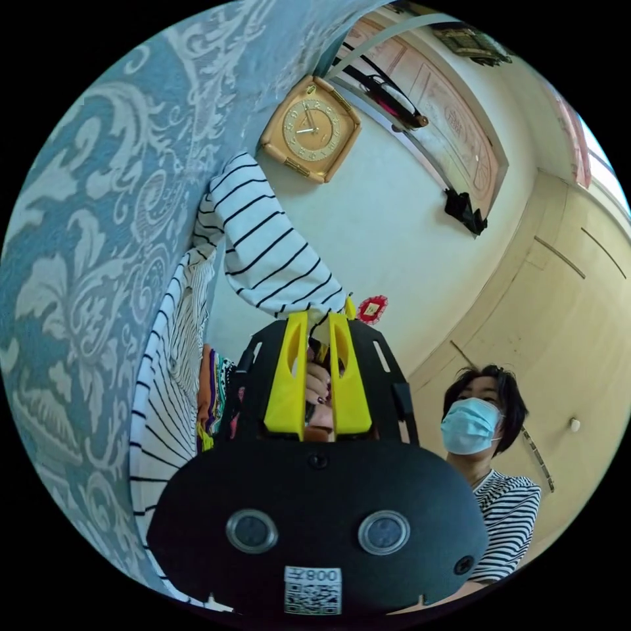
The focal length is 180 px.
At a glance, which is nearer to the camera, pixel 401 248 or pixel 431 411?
pixel 401 248

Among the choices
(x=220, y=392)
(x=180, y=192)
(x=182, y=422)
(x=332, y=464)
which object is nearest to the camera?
(x=332, y=464)

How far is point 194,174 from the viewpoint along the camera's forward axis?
0.150 meters

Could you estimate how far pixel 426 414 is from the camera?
2948 mm

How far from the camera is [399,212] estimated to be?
3.667 feet

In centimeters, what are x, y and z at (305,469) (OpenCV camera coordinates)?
(-0.4, 4.4, 4.5)

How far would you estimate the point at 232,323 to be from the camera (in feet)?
4.156

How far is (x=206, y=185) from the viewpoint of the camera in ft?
0.719

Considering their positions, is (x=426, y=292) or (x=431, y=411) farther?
(x=431, y=411)

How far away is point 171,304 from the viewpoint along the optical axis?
19.8 cm

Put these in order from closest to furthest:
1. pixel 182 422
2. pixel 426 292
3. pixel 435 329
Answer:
pixel 182 422 → pixel 426 292 → pixel 435 329

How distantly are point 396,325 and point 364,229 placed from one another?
1255 mm

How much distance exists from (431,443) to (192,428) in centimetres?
392.0

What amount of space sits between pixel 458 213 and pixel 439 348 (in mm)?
2620

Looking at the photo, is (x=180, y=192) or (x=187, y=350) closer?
(x=180, y=192)

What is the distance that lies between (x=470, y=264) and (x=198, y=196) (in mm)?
2758

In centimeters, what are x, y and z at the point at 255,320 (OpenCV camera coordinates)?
(-46.3, -1.0, 132.7)

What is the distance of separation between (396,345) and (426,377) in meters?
1.512

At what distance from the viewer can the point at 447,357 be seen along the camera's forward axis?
114.48 inches

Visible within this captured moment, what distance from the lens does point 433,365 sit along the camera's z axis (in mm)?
3076

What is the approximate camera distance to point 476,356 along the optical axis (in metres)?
2.502

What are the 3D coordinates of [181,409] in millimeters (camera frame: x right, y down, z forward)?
(-338, 217, 354)

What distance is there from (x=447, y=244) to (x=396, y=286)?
2.363ft
